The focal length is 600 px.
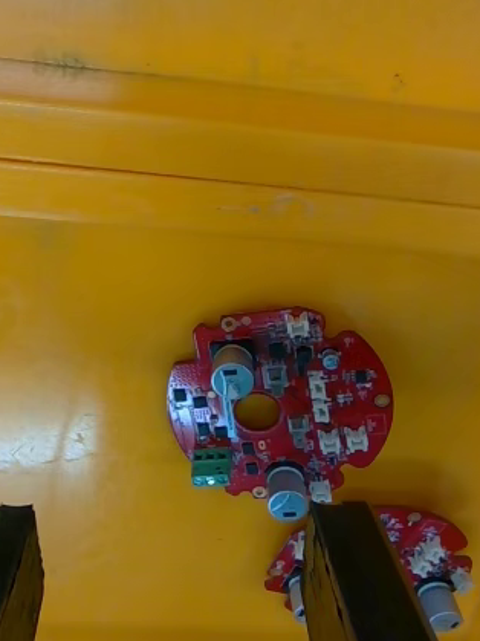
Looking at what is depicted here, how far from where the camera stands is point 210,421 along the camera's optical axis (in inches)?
10.18

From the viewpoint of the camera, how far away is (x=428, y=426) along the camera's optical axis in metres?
0.28

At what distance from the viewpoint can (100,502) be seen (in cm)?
28.1

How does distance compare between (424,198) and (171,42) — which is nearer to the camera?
(424,198)

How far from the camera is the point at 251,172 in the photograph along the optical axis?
0.503 feet

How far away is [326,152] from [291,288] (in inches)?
3.71

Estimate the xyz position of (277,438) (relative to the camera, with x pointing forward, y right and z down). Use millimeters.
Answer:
(264, 15, 49)

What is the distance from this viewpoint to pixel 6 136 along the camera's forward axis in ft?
0.46

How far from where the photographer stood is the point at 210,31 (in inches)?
7.65

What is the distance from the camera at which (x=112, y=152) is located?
0.14 m

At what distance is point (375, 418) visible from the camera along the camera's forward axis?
0.26 m

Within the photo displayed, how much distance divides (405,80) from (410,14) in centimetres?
2.2

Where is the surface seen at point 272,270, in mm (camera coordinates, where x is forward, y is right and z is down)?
(238, 13, -20)

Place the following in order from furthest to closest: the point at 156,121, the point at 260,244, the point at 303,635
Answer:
the point at 303,635 > the point at 260,244 > the point at 156,121

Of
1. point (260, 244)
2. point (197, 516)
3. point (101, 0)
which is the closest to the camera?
point (101, 0)

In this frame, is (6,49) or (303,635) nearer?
(6,49)

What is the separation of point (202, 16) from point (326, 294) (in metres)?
0.12

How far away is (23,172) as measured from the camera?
0.473 ft

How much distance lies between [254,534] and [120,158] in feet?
0.69

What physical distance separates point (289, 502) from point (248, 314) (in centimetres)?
8.1

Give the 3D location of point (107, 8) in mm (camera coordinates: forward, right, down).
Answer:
(186, -44, -104)

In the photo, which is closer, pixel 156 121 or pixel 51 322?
pixel 156 121

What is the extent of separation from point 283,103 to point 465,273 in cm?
10.7
